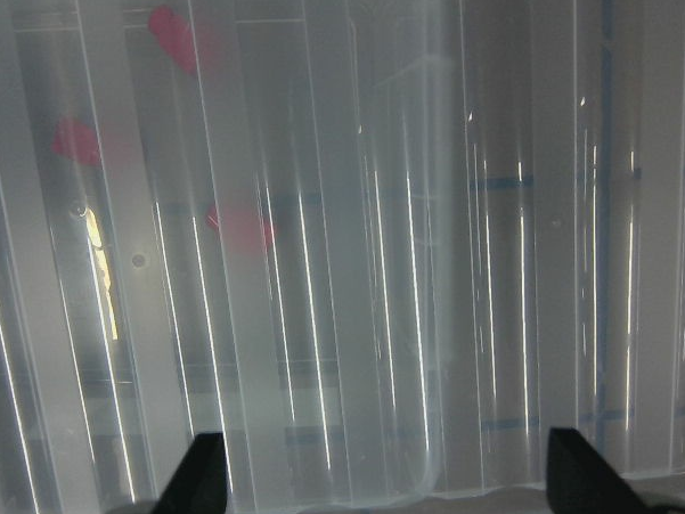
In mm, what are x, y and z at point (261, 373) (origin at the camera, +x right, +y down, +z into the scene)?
(-50, 72, 330)

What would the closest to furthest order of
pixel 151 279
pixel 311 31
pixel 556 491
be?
pixel 556 491 → pixel 311 31 → pixel 151 279

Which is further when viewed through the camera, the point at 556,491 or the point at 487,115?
the point at 487,115

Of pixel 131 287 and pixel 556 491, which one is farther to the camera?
pixel 131 287

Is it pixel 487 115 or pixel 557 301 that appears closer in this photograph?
pixel 487 115

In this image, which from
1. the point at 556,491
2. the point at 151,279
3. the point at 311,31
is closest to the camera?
the point at 556,491

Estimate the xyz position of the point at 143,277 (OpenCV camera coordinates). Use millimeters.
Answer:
(-119, 12, 316)

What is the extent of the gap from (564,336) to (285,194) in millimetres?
193

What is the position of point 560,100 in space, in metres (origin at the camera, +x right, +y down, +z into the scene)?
(0.124, -0.089, 0.297)

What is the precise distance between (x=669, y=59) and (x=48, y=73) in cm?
34.9

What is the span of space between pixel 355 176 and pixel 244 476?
20.6 centimetres

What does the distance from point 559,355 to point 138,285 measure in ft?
0.858

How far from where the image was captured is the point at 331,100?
0.298m

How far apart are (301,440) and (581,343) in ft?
0.616

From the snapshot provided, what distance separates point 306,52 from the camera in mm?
292

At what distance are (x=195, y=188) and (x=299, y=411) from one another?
152mm

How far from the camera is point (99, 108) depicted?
296 mm

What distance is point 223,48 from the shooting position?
11.45 inches

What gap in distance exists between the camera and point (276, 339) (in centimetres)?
32.6

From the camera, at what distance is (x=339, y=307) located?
0.323 m

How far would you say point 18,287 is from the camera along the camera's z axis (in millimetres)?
316

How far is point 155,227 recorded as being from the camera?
0.310 metres

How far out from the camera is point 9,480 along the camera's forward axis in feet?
1.115
